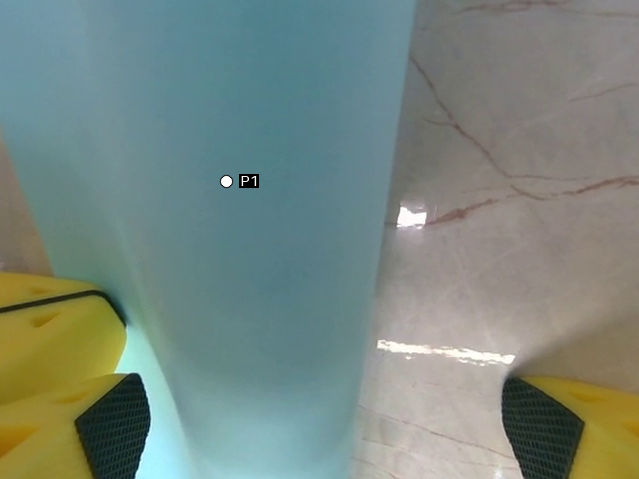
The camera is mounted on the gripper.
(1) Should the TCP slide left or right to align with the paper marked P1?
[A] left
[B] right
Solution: [A] left
